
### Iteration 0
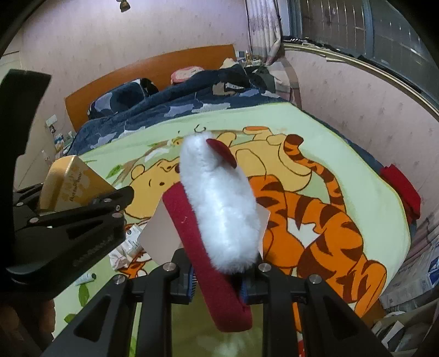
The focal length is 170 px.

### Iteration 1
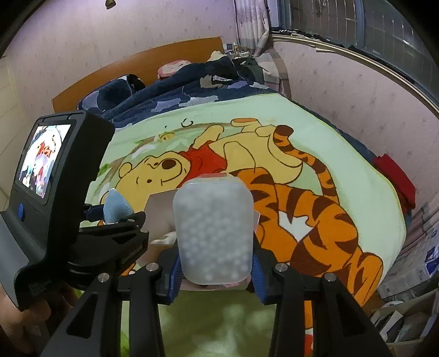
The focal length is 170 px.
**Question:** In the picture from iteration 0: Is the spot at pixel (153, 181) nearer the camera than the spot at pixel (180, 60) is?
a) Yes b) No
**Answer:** a)

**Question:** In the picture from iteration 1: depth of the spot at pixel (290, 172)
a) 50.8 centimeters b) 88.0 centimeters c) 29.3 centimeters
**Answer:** a)

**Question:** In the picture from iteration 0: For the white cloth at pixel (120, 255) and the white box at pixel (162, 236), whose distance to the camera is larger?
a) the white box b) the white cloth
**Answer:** b)

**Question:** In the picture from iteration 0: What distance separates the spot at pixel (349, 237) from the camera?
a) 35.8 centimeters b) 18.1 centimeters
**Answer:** a)

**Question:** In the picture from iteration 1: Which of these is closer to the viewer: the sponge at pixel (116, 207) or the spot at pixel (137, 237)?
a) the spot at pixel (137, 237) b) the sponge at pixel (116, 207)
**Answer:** a)

